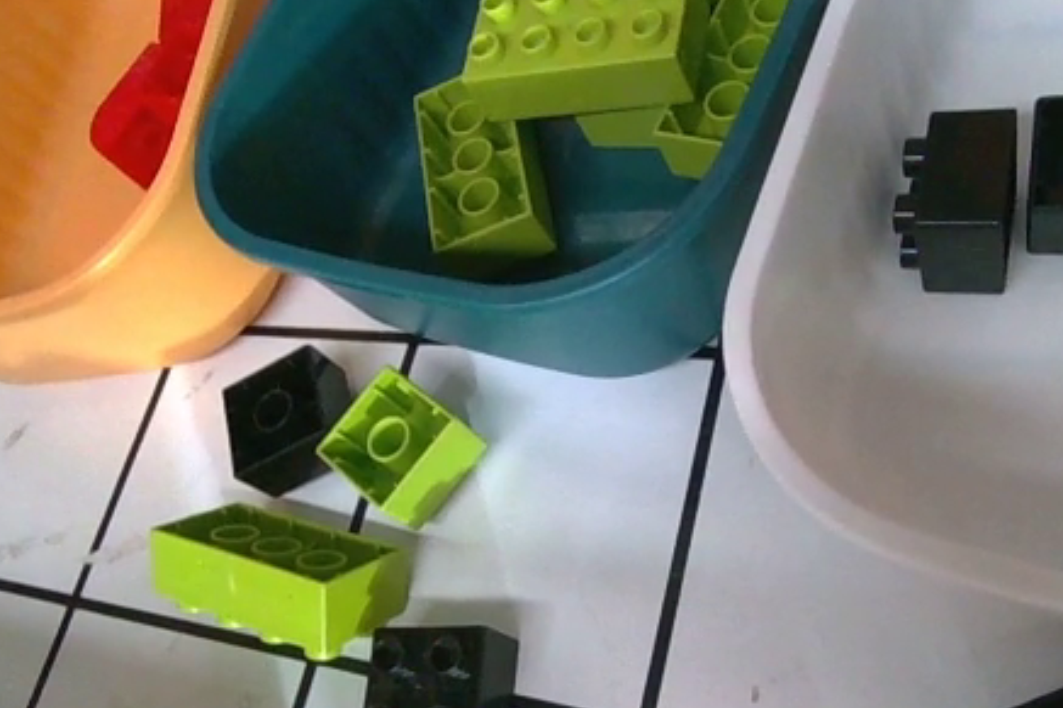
Excluding the object nearer the left edge of the view, which one remains, the long green brick at (606,42) or the small lime brick at (400,446)?
the long green brick
Sorting the image centre and the dark teal tub at (307,154) by x ascending, which comes first, the object or the centre?
the object
Is it untrue that the long green brick at (606,42) is not right of the small lime brick at (400,446)?
yes
A scan reads the image's pixels row by row starting from the top. Which does it reach first, the small lime brick at (400,446) or the long green brick at (606,42)?
the long green brick
